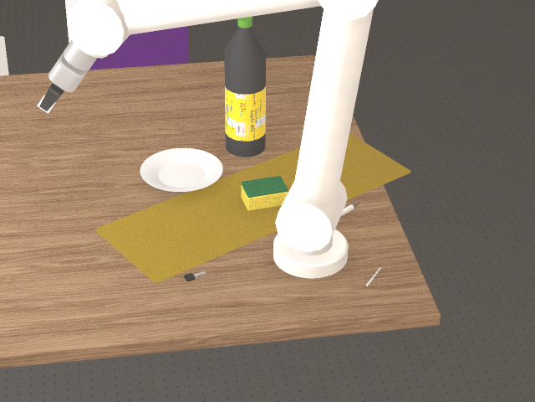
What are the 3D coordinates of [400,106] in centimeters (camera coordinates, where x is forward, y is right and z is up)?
(433.4, 46.9, 33.1)

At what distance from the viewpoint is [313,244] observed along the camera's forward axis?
2291mm

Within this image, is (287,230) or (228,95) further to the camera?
(228,95)

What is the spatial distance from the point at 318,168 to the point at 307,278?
0.756 ft

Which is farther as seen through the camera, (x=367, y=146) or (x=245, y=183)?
(x=367, y=146)

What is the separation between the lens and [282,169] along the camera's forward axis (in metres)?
2.651

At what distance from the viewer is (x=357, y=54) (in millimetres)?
2093

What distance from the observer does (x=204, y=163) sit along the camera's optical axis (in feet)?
8.700

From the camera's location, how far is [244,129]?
8.710 feet

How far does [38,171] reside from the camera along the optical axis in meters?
2.639

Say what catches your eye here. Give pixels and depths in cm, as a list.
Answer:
- sponge [263, 193]: 250.2 cm

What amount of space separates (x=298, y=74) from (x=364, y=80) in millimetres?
1506

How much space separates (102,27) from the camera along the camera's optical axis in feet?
7.207

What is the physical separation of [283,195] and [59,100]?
68.6 cm

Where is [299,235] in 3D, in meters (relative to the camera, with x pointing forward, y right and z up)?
(2.289, 0.060, -0.064)

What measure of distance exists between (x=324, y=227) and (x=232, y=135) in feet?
1.600

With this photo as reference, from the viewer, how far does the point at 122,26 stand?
2.184m

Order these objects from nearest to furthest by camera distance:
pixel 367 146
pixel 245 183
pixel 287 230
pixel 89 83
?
pixel 287 230
pixel 245 183
pixel 367 146
pixel 89 83
